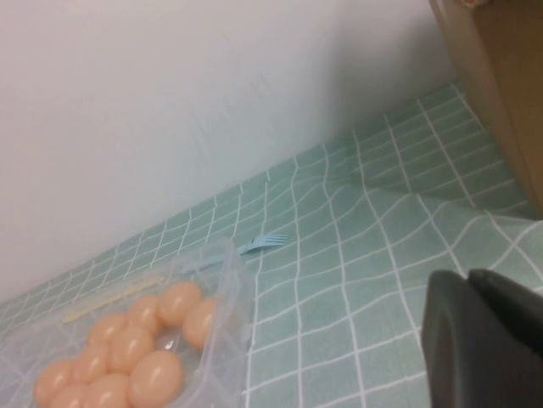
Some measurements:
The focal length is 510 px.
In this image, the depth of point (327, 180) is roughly 0.643 m.
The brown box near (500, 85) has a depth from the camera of 0.339 m.
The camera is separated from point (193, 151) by 0.774 m.
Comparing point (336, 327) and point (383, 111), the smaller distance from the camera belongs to point (336, 327).
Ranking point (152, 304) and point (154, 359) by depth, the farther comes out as point (152, 304).
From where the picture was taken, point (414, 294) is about 0.403 m away.
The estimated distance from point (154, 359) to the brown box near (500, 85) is 0.346 m.
